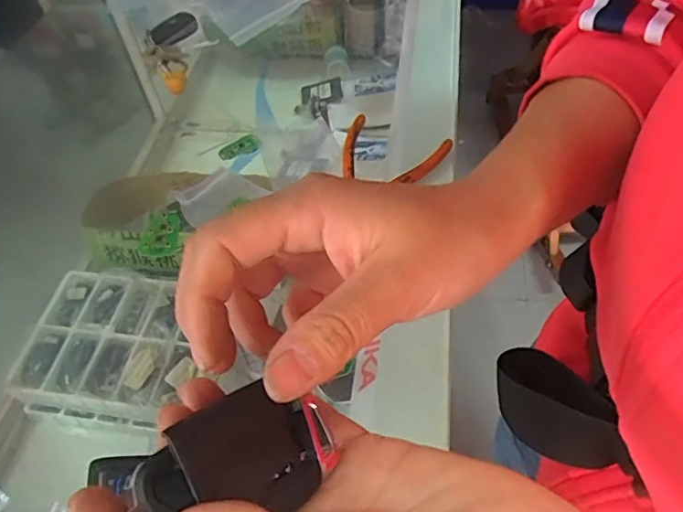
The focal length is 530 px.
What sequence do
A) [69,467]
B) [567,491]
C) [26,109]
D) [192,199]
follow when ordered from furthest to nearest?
[26,109] > [69,467] > [192,199] > [567,491]

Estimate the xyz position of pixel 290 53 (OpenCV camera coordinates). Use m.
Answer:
(-0.098, -0.386, 1.018)

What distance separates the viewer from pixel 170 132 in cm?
94.4

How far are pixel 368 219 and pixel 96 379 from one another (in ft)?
1.79

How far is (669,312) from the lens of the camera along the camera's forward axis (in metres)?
0.15

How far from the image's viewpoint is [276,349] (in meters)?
0.16

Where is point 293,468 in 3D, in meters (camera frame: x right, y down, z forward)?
(-0.015, 0.068, 0.170)

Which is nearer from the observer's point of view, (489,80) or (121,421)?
(121,421)

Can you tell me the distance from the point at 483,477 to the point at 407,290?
60 mm

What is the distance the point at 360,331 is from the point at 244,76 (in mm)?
955

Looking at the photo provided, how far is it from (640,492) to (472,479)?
0.17 m

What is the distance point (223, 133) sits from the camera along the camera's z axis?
3.122 feet

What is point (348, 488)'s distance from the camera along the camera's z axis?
16.9cm

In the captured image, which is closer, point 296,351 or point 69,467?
point 296,351

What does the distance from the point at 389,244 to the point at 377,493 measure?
0.257 ft

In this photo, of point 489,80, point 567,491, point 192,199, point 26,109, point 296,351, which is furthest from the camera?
point 489,80

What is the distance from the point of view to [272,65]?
1.03 metres

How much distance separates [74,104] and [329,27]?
2.683ft

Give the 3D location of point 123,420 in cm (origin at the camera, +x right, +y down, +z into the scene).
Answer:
(-25.3, 19.1, 62.1)

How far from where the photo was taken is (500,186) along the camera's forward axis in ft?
0.66

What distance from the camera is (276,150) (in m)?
0.91

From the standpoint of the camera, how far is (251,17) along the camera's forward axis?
61.6 centimetres

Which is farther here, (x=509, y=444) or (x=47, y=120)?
(x=47, y=120)
